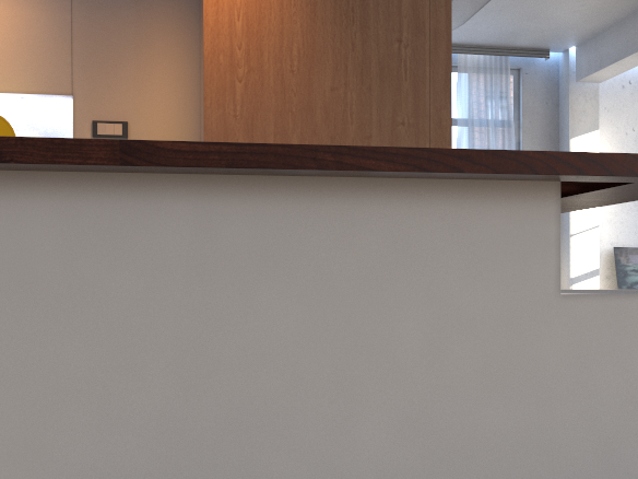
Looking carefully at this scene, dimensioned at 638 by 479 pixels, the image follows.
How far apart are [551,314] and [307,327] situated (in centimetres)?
54

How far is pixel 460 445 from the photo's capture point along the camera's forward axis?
6.78ft

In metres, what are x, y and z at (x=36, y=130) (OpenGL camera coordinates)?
(-1.34, 0.52, -4.79)

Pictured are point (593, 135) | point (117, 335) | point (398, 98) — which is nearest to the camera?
point (117, 335)

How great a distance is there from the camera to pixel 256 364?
2.01m

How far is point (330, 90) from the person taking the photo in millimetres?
4197

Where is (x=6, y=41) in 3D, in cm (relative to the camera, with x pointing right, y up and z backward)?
(-141, 89, -456)

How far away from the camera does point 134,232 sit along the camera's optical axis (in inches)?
78.2

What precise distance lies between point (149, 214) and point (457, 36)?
38.6ft

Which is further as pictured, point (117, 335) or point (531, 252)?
point (531, 252)

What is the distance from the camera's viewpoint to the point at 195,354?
6.54 ft

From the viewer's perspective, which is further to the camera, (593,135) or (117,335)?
(593,135)

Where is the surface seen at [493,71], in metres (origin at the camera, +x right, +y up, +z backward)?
(2.49, 2.40, -13.82)

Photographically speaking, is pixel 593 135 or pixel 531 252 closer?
pixel 531 252

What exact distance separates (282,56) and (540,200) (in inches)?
89.1

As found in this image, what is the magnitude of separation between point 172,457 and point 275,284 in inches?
16.1

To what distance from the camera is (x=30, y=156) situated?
1845mm

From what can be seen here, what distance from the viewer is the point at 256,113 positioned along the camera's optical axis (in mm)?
4146

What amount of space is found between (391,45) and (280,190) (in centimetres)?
237

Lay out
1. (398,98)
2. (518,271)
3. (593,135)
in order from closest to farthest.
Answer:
(518,271), (398,98), (593,135)

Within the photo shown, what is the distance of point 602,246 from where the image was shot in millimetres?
14201

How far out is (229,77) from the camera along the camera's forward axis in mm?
4136

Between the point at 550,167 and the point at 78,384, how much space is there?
3.46ft
